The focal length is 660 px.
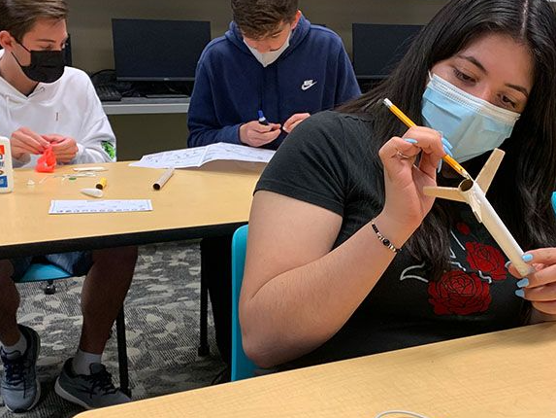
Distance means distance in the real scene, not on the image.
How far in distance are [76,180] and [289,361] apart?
1.19m

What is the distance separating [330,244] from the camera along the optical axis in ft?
3.20

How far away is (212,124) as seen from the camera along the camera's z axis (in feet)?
7.85

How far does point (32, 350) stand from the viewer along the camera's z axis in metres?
2.09

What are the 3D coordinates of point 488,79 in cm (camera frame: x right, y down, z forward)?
(34, -21, 104)

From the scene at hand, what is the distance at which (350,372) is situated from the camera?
846mm

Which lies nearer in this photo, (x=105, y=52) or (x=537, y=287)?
(x=537, y=287)

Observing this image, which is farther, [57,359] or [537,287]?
[57,359]

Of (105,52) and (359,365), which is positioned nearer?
(359,365)

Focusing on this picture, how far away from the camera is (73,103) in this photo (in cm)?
229

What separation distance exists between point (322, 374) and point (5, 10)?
177 cm

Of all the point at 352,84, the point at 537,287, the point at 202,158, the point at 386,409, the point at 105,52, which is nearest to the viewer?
the point at 386,409

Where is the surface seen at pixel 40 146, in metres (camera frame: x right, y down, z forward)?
(-0.72, -0.19, 2.00)

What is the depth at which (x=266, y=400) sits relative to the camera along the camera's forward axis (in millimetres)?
782

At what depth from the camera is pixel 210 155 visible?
2.08 meters

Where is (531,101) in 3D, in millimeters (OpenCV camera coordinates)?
(427, -181, 1102)

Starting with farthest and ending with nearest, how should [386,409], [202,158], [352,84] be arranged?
[352,84], [202,158], [386,409]

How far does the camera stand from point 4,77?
2162 mm

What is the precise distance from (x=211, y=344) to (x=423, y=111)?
1.66 m

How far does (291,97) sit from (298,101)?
3 centimetres

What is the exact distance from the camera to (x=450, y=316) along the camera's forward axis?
105cm

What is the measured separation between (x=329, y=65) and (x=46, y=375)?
4.82 feet

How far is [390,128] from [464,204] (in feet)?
0.59
